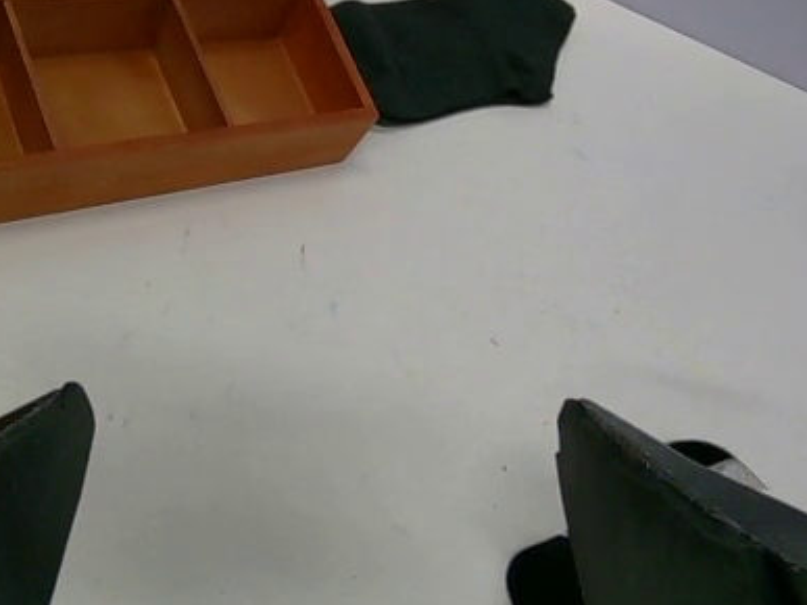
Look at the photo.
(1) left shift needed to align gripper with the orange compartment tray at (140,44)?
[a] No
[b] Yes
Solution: b
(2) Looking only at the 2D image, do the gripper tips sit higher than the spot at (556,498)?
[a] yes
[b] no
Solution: a
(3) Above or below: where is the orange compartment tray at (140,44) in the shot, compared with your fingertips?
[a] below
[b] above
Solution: b
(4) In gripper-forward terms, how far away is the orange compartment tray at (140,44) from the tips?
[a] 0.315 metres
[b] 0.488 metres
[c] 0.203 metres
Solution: a
